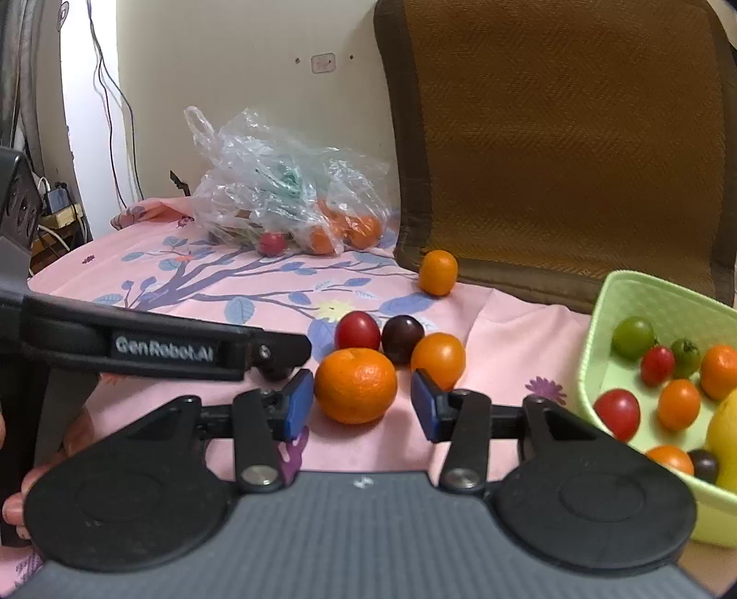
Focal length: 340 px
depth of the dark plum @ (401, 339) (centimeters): 18.7
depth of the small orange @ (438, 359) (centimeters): 17.0
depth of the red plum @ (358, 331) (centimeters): 19.3
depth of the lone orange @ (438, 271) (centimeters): 25.8
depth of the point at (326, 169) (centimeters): 36.4
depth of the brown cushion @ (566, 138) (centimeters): 24.0
